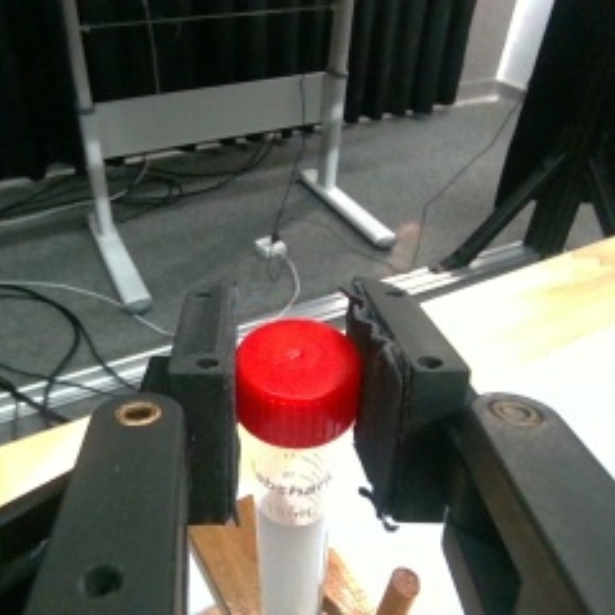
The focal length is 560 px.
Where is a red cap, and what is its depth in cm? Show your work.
Location: (298, 365)
Opposite edges: (298, 321), (298, 447)
Size in the image = 447 - 321 = 126 px
Physical size ≈ 2.2 cm
Distance from the camera = focal length · physical size / size in the image = 560 · 2.2 / 126 = 9.8 cm
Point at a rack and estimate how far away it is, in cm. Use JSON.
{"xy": [155, 121], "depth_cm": 156.2}
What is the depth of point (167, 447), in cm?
6.4
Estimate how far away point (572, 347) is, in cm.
37.3
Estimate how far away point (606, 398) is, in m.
0.336
